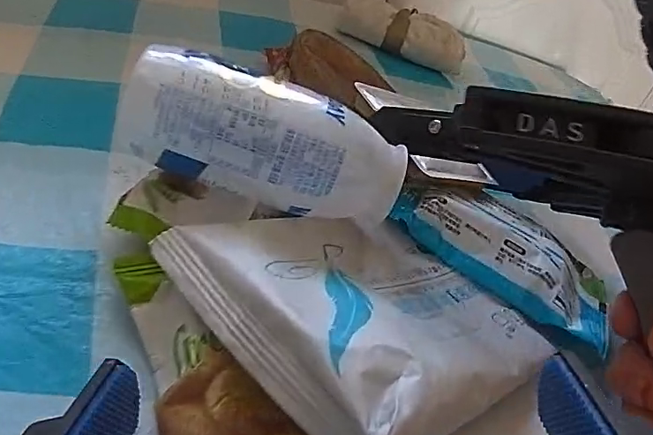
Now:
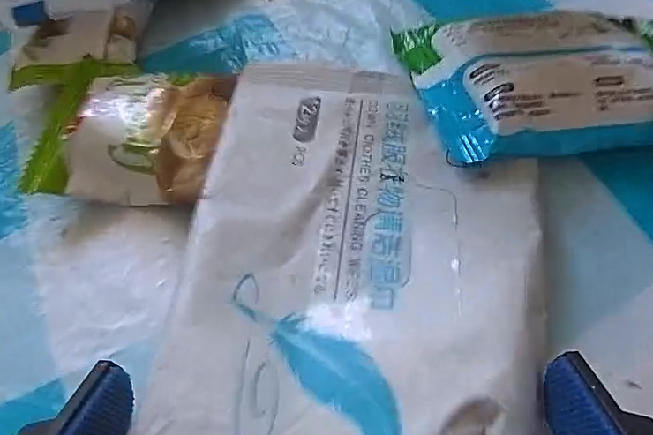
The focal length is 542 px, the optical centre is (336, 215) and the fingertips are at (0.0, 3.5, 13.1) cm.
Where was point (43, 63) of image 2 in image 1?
[158, 217]
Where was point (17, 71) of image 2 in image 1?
[124, 206]
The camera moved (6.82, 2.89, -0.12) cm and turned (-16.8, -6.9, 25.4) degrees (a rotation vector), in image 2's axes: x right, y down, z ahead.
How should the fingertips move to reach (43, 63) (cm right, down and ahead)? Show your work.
In image 1: (158, 217)
Lens distortion: too large to triangulate
Depth by eye ~ 17.8 cm
Right of the camera ~ -11.1 cm
Down from the camera ~ -5.7 cm
Offset = (right, down, depth) - fingertips = (-11.1, -5.7, 17.8) - (0.0, 3.5, 13.1) = (-11.1, -9.2, 4.7) cm
Would the fingertips close on that exact spot? no
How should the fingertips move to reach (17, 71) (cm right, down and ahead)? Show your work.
In image 1: (124, 206)
Lens distortion: too large to triangulate
Depth by eye ~ 17.9 cm
Right of the camera ~ -12.4 cm
Down from the camera ~ -5.6 cm
Offset = (right, down, depth) - fingertips = (-12.4, -5.6, 17.9) - (0.0, 3.5, 13.1) = (-12.4, -9.1, 4.8) cm
Would the fingertips close on that exact spot? no
